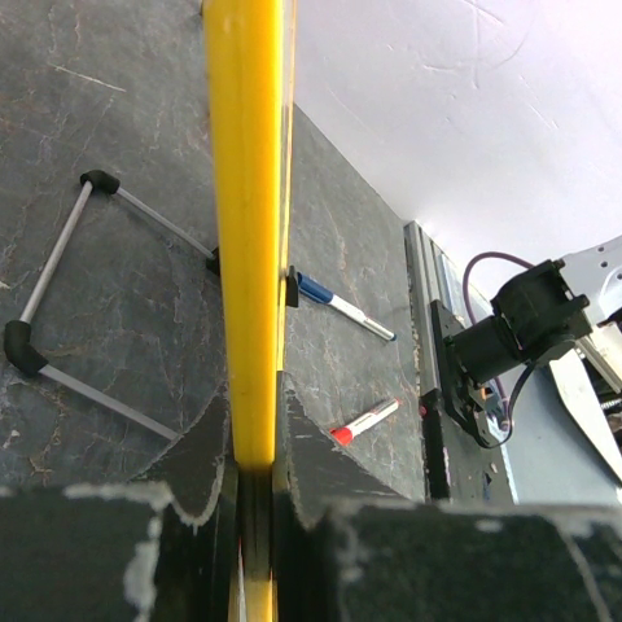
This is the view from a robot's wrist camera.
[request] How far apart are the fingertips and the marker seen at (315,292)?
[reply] 33.0 cm
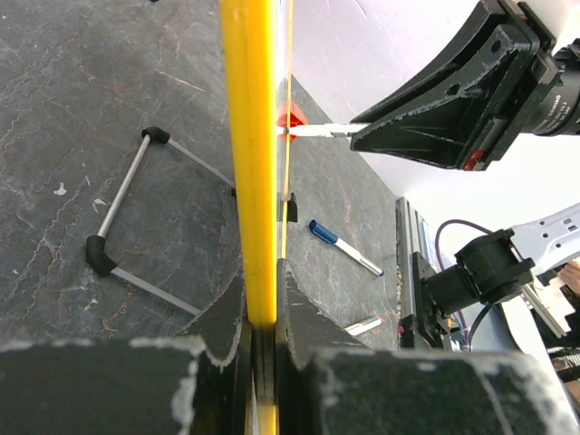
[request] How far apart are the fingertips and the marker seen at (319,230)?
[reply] 31.6 cm
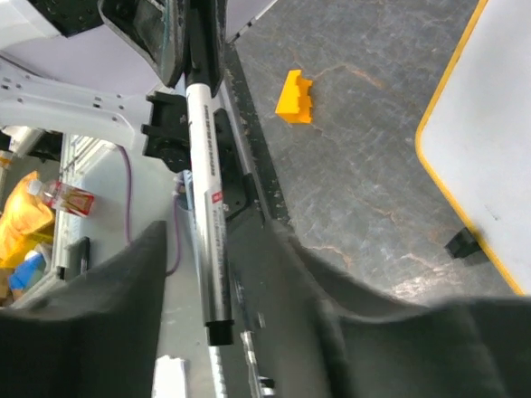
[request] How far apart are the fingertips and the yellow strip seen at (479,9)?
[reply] 26.8 cm
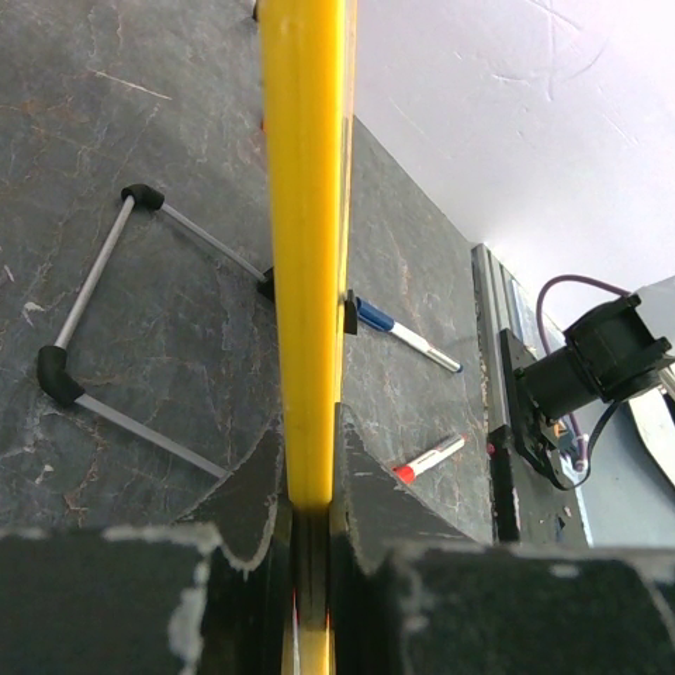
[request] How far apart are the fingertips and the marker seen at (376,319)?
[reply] 32.9 cm
